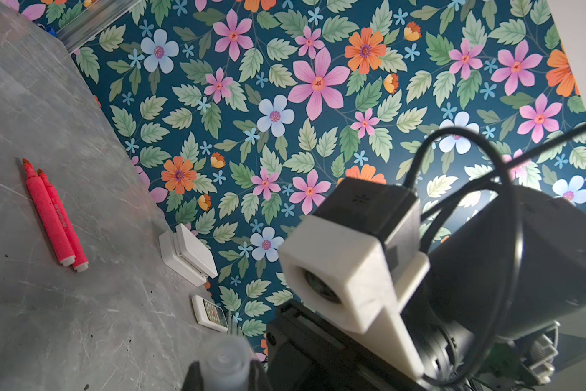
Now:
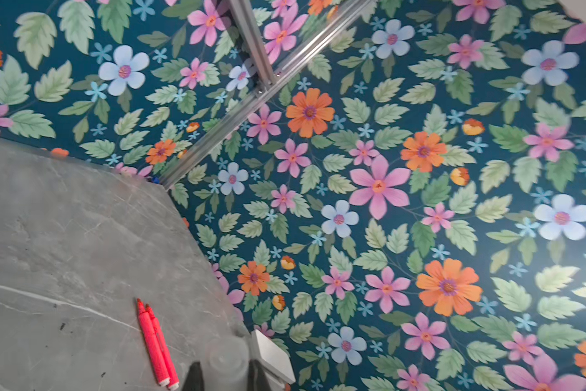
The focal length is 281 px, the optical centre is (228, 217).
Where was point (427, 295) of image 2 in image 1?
hidden
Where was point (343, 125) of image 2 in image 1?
[293, 4]
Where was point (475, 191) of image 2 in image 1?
[400, 100]
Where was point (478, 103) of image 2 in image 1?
[422, 5]
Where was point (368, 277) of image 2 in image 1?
[294, 180]
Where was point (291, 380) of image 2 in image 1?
[213, 274]
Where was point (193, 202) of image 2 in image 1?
[106, 76]
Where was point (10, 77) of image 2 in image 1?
out of view
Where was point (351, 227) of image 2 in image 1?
[286, 126]
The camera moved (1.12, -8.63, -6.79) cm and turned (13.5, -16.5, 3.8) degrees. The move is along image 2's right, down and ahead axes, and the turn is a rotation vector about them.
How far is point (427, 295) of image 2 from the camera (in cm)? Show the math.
Match in image 1: hidden, so can't triangulate
Depth ≈ 64.6 cm
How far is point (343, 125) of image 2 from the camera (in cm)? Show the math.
Match in image 1: (293, 4)
Lens distortion: small, but non-square pixels can throw off triangulation
Depth ≈ 70.6 cm
